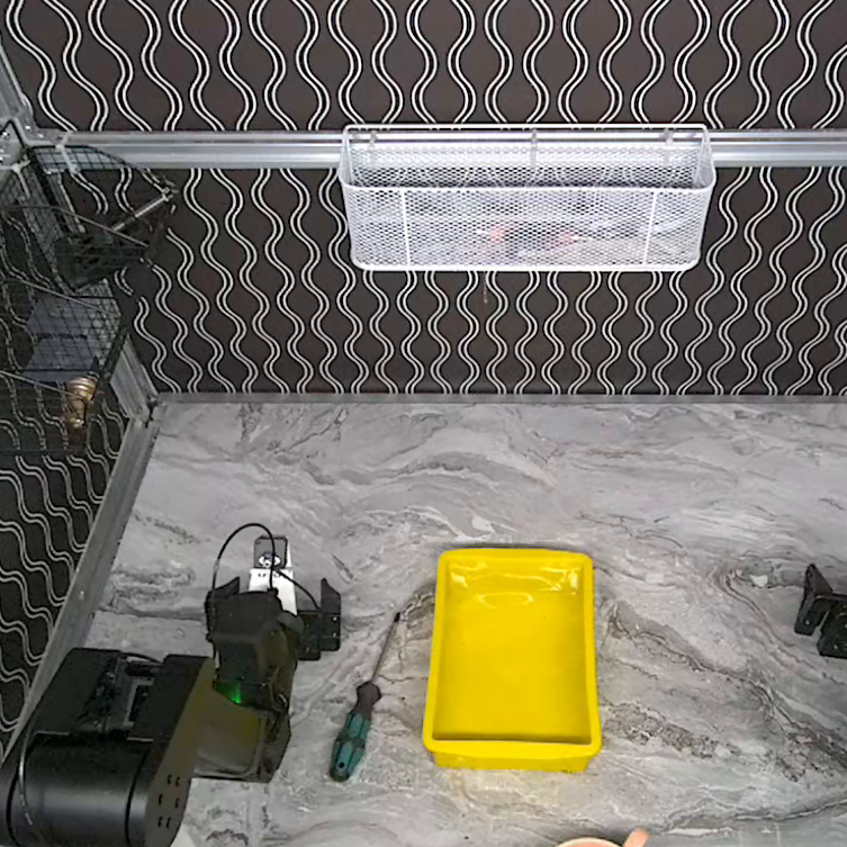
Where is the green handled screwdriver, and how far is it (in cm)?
(352, 739), 88.4 cm
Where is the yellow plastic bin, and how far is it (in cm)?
(514, 634), 99.0 cm
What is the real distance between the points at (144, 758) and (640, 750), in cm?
56.4
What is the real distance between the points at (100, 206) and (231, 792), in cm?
71.2
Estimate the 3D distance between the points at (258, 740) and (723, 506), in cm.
67.0
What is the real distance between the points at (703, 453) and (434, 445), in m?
0.376
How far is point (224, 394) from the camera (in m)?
1.273
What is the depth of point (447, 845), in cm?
84.4
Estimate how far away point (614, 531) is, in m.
1.087
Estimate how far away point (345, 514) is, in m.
1.105
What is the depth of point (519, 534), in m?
1.083
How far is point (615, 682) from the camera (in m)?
0.953
